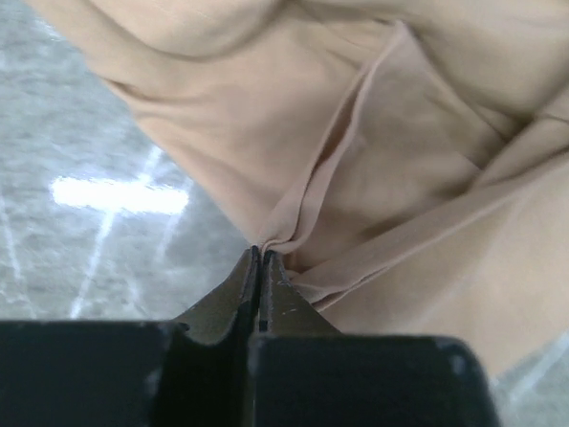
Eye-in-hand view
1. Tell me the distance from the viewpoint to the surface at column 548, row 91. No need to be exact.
0.18 m
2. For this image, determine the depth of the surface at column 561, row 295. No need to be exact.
0.21 m
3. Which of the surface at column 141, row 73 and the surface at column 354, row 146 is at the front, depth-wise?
The surface at column 141, row 73
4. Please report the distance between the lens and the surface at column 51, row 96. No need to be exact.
0.17 m
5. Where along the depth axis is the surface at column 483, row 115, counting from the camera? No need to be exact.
0.19 m
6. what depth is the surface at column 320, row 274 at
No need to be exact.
0.18 m
